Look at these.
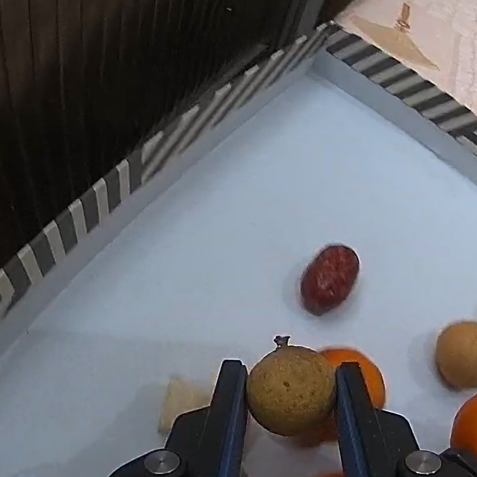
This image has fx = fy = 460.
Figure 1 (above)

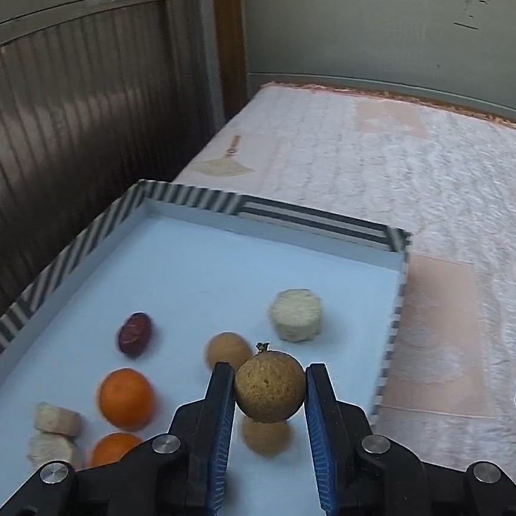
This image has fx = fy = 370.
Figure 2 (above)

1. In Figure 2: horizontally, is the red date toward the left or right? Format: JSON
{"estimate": "left"}
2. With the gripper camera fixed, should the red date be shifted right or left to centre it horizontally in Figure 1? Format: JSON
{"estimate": "left"}
